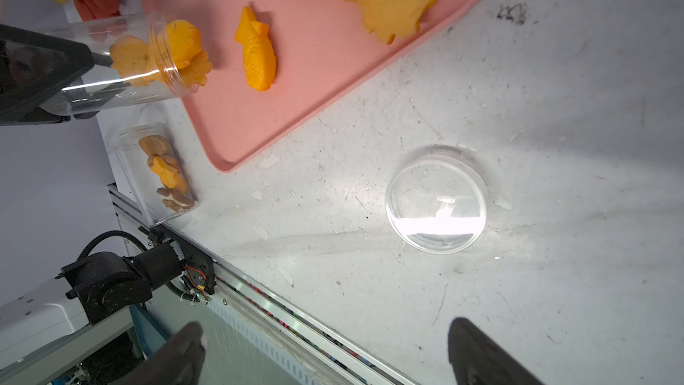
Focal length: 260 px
If you read the photo like a line of Hebrew text, does the jar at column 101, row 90 come before or after the middle? Answer in JSON.
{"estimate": "after"}
Judging by the camera image, is 'the gripper is not to the right of the jar' true or false? Answer in JSON.
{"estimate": "false"}
